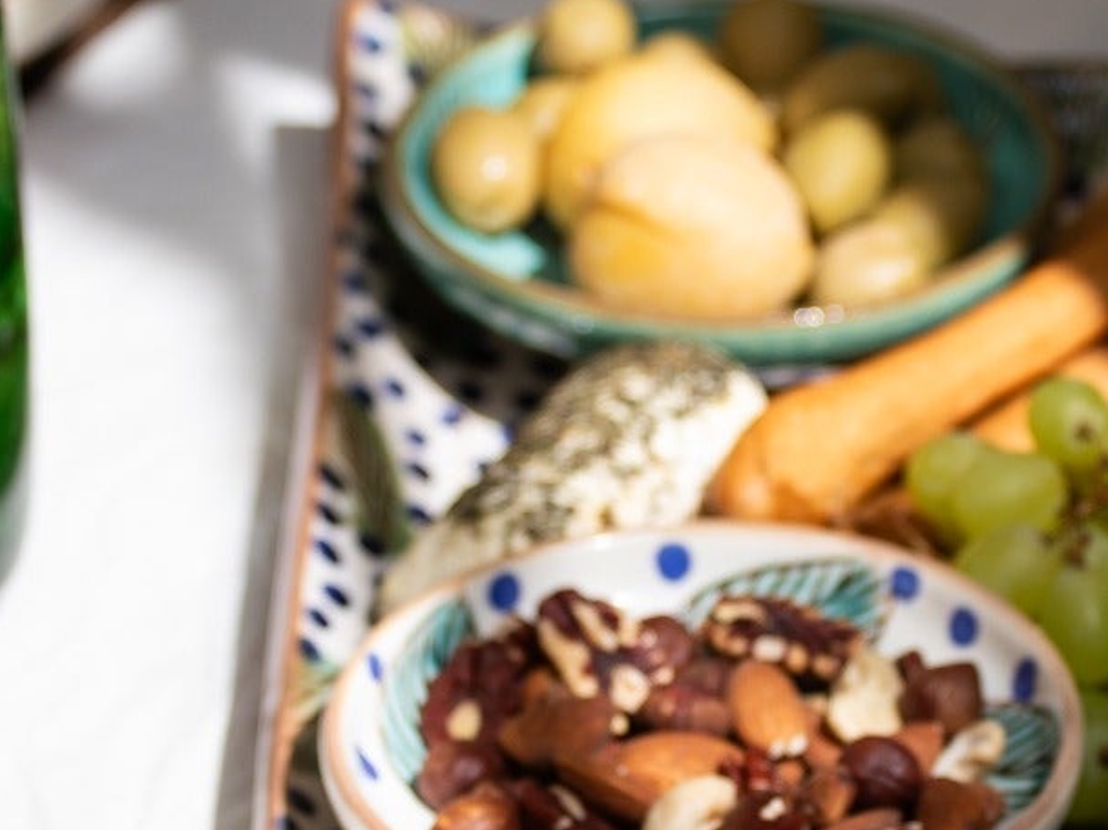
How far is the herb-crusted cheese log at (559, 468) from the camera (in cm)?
106.2
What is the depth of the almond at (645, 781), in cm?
90.8
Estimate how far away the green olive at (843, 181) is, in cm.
115.9
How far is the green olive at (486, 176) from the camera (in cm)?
116.4
